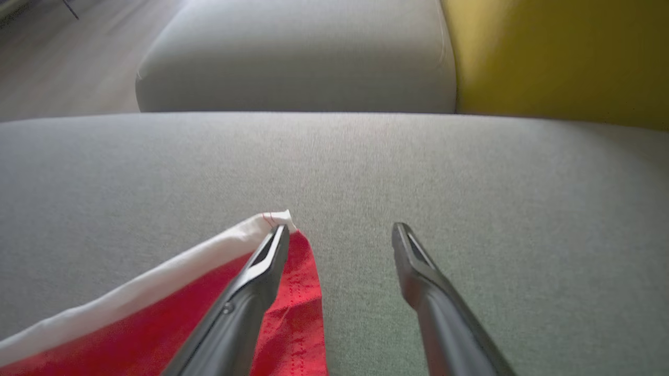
Q1. Tell me: the spot at (497, 74) or the shorts located at (293, 313), which is nearer the camera?
A1. shorts located at (293, 313)

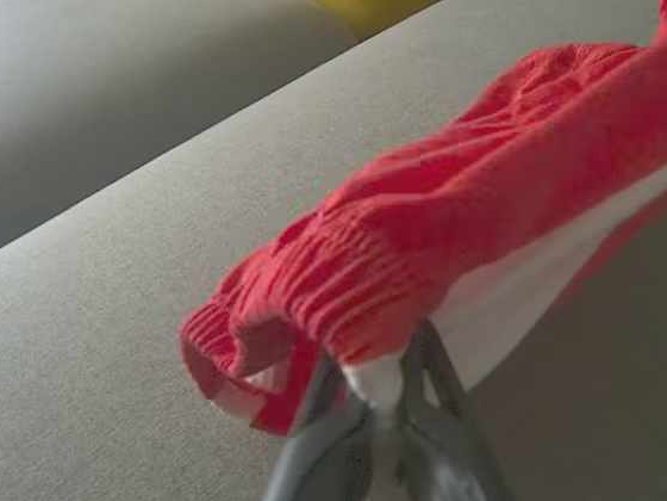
Q2. Tell me: the spot at (598, 488) or the spot at (405, 123), which is nearer the camera?
A2. spot at (598, 488)

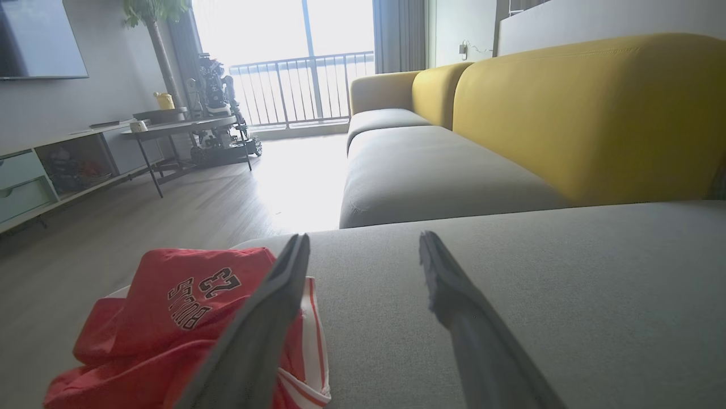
Q3. Tell me: the garment located at (170, 318) or the side table located at (182, 130), which is nearer the camera?
A3. garment

